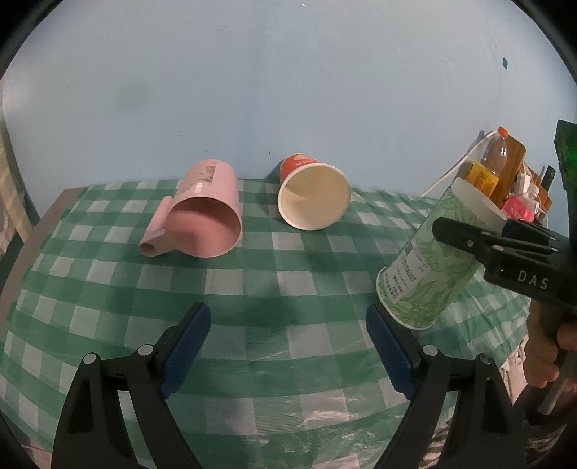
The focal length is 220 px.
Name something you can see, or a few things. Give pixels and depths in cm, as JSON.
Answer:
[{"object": "pink mug", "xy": [205, 224], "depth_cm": 23.4}, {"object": "orange paper cup", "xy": [311, 201], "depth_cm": 30.0}]

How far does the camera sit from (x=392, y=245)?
0.288 meters

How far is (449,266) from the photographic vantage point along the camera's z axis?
0.136 metres

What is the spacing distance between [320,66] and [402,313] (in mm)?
324

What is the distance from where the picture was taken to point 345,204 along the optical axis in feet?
0.866

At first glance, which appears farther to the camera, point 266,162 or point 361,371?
point 266,162

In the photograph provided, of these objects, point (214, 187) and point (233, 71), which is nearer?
point (214, 187)

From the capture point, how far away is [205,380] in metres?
0.130

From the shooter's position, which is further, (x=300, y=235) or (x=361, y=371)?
(x=300, y=235)

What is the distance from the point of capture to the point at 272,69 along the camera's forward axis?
23.1 cm

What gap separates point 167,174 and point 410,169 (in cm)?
45.8

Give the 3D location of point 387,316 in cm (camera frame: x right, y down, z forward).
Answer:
(4.7, 3.4, 9.3)

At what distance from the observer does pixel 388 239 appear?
29.7cm

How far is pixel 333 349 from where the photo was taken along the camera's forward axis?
0.168 meters

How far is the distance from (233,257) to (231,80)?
9.16 inches

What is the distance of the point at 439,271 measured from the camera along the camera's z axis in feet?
0.471

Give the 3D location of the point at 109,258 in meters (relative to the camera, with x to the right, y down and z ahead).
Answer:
(-0.191, 0.017, 0.182)

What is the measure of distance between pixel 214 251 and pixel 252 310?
2.93 inches
